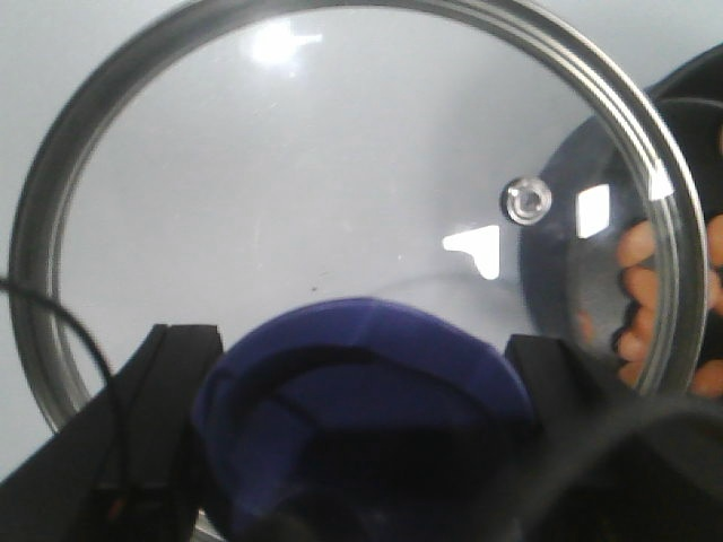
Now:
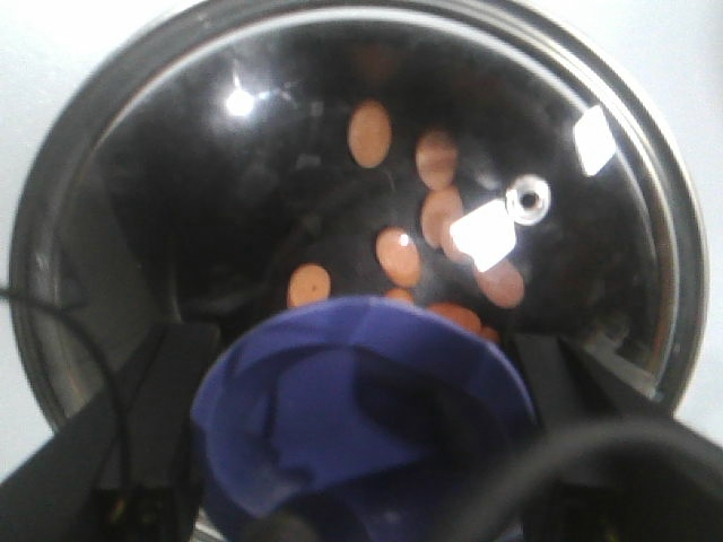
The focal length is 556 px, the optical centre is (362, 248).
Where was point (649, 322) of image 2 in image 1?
out of view
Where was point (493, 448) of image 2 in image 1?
on the gripper
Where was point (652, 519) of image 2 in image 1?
on the gripper
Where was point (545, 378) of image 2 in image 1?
on the gripper
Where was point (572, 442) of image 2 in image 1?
on the gripper
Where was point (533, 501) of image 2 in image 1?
on the gripper
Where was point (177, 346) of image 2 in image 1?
on the gripper
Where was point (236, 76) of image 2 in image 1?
out of view
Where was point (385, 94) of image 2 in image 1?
out of view
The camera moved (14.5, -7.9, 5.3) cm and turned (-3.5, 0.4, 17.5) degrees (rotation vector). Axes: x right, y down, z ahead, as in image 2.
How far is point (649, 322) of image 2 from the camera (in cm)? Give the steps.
Match in image 1: out of view, so can't triangulate
Depth ≈ 14.4 cm
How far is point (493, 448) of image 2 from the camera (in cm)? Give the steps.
Match in image 1: it moves with the camera, so can't triangulate
Depth ≈ 6.9 cm
